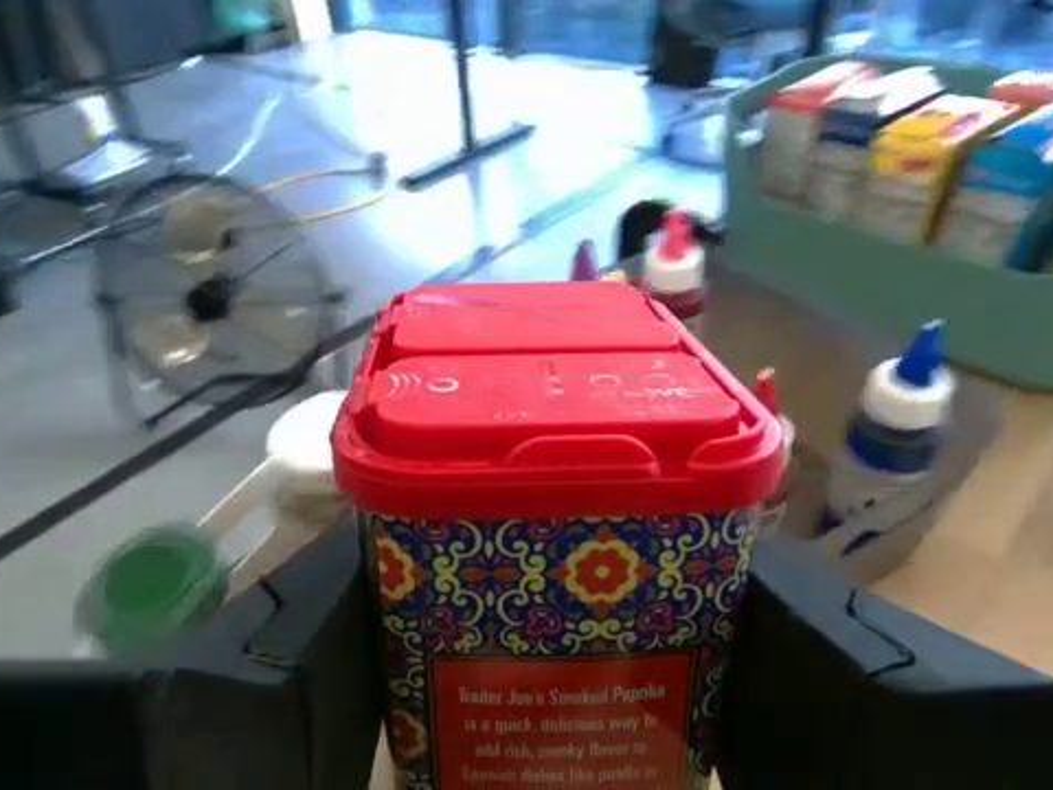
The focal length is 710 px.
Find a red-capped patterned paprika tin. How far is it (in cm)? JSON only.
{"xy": [558, 527], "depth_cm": 7.0}
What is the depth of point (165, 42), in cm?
442.4
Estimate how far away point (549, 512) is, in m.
0.068
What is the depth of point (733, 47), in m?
2.527
